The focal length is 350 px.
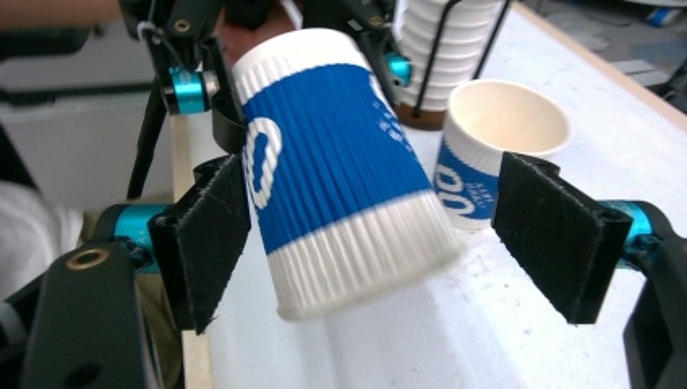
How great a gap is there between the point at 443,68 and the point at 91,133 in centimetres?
130.1

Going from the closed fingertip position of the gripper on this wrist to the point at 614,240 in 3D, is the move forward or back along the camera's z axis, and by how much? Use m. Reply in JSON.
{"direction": "back", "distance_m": 0.047}

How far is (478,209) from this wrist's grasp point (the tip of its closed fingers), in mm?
165

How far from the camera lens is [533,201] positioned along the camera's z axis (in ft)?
0.285

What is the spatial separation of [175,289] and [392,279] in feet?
0.187

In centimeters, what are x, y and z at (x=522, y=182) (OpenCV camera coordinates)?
(4.7, -0.3, 9.3)

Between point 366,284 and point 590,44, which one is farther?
point 590,44

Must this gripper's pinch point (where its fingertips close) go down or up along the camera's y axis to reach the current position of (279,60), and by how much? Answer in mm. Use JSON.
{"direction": "up", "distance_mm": 53}

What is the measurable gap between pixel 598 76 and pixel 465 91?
0.325m

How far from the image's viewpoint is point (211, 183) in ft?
0.282

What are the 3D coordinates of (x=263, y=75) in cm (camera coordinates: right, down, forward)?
(-2.8, -4.2, 12.5)

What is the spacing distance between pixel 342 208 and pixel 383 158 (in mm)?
22

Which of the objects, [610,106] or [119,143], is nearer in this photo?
[610,106]

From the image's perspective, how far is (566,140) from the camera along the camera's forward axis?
8.27 inches

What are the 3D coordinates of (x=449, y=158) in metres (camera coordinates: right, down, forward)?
(0.071, -0.024, 0.237)

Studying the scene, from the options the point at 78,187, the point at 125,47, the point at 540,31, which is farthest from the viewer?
the point at 125,47

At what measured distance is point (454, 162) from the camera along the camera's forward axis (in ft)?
0.768

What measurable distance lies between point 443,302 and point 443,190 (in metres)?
0.080

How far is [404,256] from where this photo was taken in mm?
103

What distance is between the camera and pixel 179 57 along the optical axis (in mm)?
129

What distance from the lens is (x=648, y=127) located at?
383 mm

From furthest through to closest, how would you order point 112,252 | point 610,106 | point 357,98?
point 610,106 > point 357,98 > point 112,252

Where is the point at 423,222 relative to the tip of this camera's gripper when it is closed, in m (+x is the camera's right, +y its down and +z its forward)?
(0.016, 0.002, -0.004)

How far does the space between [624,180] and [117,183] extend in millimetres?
1210

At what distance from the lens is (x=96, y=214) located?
36.2 cm

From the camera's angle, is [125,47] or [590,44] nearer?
[125,47]

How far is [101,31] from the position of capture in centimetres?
161.7
